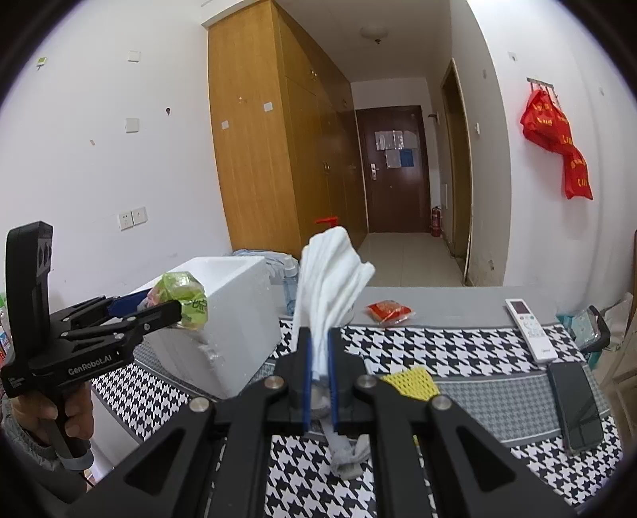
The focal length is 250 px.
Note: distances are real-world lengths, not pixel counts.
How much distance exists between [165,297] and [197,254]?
4.749 feet

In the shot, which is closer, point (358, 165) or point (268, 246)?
point (268, 246)

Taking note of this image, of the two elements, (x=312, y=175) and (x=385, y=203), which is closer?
(x=312, y=175)

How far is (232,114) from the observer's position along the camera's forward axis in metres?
1.35

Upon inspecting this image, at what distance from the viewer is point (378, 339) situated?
15.79 inches

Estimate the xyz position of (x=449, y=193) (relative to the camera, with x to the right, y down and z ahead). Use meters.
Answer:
(1.610, -0.964, 2.597)

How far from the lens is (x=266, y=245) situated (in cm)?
167.7

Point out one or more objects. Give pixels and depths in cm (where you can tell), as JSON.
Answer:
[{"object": "dark phone", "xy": [575, 407]}, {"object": "white remote control", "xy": [531, 331]}, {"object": "white towel", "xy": [330, 275]}, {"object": "red packet", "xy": [390, 311], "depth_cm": 43.3}]

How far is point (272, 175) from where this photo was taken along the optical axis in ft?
4.76

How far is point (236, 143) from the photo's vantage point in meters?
1.43

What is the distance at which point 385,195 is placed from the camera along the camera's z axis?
362.7cm

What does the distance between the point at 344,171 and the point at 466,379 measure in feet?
8.76

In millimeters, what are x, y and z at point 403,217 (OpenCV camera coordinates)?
(1343, -852, 3672)

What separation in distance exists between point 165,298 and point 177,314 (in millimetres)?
20

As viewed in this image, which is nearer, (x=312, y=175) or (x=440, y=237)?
(x=312, y=175)

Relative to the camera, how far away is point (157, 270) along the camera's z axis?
3.819 feet

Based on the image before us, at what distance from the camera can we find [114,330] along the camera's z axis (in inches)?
4.64

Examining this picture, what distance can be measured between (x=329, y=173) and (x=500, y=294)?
192.1 cm
